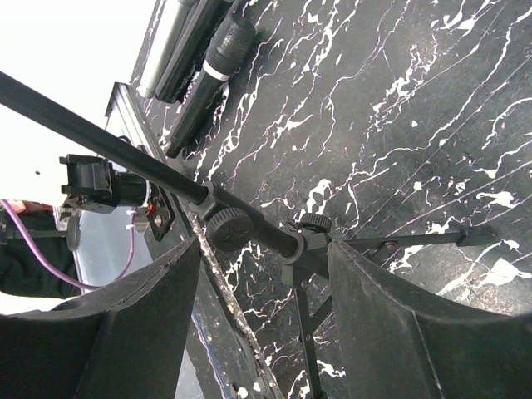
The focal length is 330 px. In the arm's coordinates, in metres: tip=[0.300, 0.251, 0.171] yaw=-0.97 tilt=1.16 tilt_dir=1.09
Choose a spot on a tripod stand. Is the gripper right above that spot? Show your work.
Tripod stand: at (305, 247)
Going straight down, the gripper lands at: (366, 241)
Offset right in the image ~ -0.023 m
Offset up in the image ~ -0.004 m
Image right, in the arm's axes = (cos(yaw), sin(yaw)) = (cos(-0.97), sin(-0.97)) = (0.565, -0.825)
Image up, in the arm's axes = (-sin(yaw), cos(yaw)) = (0.825, 0.565)
Move = offset right * image right + offset up * image up = -0.023 * (0.565, -0.825) + (-0.004) * (0.825, 0.565) = (-0.016, 0.017) m
New position = tip + move = (0.300, 0.251) + (-0.016, 0.017) = (0.284, 0.268) m
Length of the move = sqrt((-0.016)**2 + 0.017**2) = 0.023 m
Lined up (within 0.02 m)? 0.023 >= 0.02, so no
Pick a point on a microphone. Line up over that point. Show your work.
Microphone: at (231, 41)
Going straight down, the gripper lands at: (366, 241)
Offset right in the image ~ -0.180 m
Offset up in the image ~ 0.224 m
Image right, in the arm's axes = (cos(yaw), sin(yaw)) = (cos(-0.97), sin(-0.97)) = (0.565, -0.825)
Image up, in the arm's axes = (-sin(yaw), cos(yaw)) = (0.825, 0.565)
Move = offset right * image right + offset up * image up = -0.180 * (0.565, -0.825) + 0.224 * (0.825, 0.565) = (0.083, 0.275) m
New position = tip + move = (0.300, 0.251) + (0.083, 0.275) = (0.383, 0.526) m
Length of the move = sqrt(0.083**2 + 0.275**2) = 0.287 m
Lined up to begin with (within 0.02 m)? 0.287 >= 0.02, so no
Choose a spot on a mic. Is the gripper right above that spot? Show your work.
Mic: at (200, 22)
Going straight down, the gripper lands at: (366, 241)
Offset right in the image ~ -0.246 m
Offset up in the image ~ 0.279 m
Image right, in the arm's axes = (cos(yaw), sin(yaw)) = (cos(-0.97), sin(-0.97)) = (0.565, -0.825)
Image up, in the arm's axes = (-sin(yaw), cos(yaw)) = (0.825, 0.565)
Move = offset right * image right + offset up * image up = -0.246 * (0.565, -0.825) + 0.279 * (0.825, 0.565) = (0.091, 0.361) m
New position = tip + move = (0.300, 0.251) + (0.091, 0.361) = (0.391, 0.612) m
Length of the move = sqrt(0.091**2 + 0.361**2) = 0.372 m
Lined up (within 0.02 m)? 0.372 >= 0.02, so no
